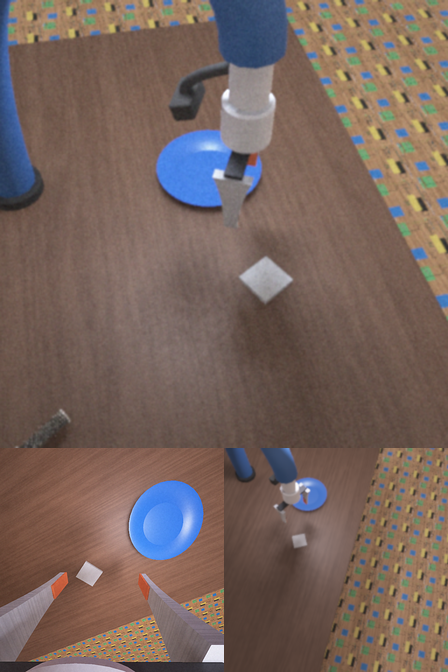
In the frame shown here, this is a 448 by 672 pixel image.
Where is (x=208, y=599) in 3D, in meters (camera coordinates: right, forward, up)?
(1.161, 1.138, -0.476)

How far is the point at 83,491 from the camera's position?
210 mm

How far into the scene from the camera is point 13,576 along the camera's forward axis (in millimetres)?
269

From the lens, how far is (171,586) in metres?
0.287

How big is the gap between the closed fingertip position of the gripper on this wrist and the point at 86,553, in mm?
133

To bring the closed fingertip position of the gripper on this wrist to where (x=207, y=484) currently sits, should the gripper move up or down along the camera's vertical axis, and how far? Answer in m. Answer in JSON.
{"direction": "up", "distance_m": 0.194}

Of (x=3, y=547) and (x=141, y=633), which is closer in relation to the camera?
(x=3, y=547)

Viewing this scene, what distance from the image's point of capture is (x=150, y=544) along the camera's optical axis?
241 mm

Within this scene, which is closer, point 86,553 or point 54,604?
point 86,553

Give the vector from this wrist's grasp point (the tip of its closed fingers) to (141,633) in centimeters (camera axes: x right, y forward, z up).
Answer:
(41.7, 115.7, -98.8)

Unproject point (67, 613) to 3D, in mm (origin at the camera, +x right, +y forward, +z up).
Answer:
(-149, 312, -178)

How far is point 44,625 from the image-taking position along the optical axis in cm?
32.7

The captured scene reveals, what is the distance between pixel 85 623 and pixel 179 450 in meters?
0.516

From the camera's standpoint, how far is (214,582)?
286mm

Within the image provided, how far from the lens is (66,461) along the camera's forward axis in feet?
0.634

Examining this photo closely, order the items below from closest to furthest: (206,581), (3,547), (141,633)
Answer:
(3,547)
(206,581)
(141,633)

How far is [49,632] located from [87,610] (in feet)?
0.565

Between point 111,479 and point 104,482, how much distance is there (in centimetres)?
1.8

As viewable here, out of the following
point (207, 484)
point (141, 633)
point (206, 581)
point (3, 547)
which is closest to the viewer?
point (207, 484)

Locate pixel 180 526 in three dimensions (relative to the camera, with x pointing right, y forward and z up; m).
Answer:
(0.168, 0.231, 0.082)

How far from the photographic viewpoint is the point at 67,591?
28.7 cm

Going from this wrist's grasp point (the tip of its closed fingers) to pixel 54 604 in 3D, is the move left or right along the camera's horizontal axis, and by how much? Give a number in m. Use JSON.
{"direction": "left", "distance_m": 0.171}

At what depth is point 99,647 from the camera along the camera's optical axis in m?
1.365

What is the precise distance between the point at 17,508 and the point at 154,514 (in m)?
0.320

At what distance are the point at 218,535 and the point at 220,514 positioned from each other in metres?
0.052

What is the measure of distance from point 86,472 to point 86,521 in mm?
95
